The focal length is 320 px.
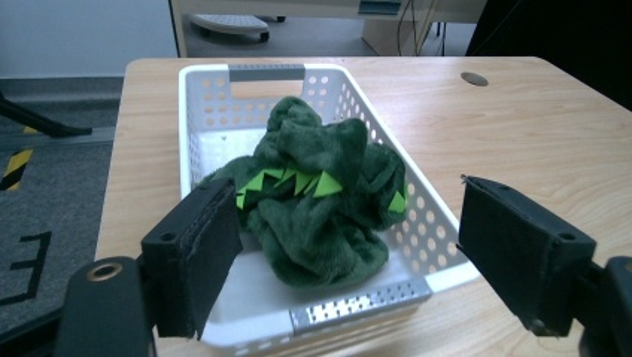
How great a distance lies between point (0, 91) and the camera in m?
1.237

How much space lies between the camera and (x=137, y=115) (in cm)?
36.5

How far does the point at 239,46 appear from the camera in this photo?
1.783 metres

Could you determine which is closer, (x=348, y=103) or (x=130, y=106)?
(x=348, y=103)

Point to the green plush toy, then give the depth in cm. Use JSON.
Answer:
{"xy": [321, 197], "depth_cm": 19.5}

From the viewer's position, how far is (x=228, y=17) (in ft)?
5.719

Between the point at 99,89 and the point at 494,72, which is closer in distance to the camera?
the point at 494,72

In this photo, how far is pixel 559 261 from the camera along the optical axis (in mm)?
66

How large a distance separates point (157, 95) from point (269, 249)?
0.932 ft

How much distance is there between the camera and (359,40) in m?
2.081

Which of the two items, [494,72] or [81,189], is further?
[81,189]

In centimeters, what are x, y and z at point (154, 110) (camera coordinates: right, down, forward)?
(-18.9, -7.9, 37.5)

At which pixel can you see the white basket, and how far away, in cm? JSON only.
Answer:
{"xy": [358, 302], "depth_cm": 16.9}

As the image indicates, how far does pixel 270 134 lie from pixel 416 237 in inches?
5.78

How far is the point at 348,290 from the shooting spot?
0.818 ft

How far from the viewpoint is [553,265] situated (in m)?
0.067

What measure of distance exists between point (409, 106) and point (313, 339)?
351mm

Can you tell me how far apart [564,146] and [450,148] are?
182 mm

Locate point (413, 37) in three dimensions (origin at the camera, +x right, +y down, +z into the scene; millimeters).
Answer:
(492, -714, 1628)
